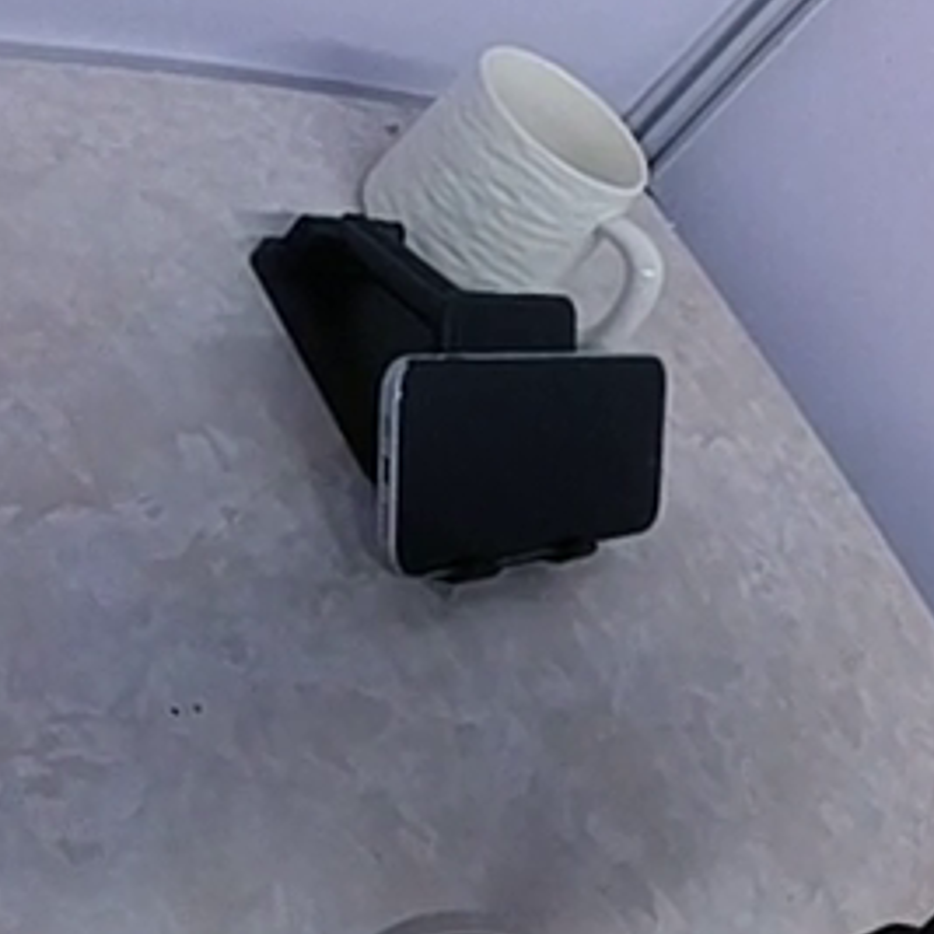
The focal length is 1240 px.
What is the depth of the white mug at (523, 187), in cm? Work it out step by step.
Physical span: about 12.0 cm
Edge pixels: (429, 113), (657, 292)
Span in the image = sqrt((657 - 429)^2 + (292 - 113)^2) = 290 px
Distance = focal length * physical span / span in the image = 1240 * 12.0 / 290 = 51.3 cm
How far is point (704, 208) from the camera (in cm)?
78.7
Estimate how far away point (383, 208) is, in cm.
50.2
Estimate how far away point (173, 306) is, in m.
0.414
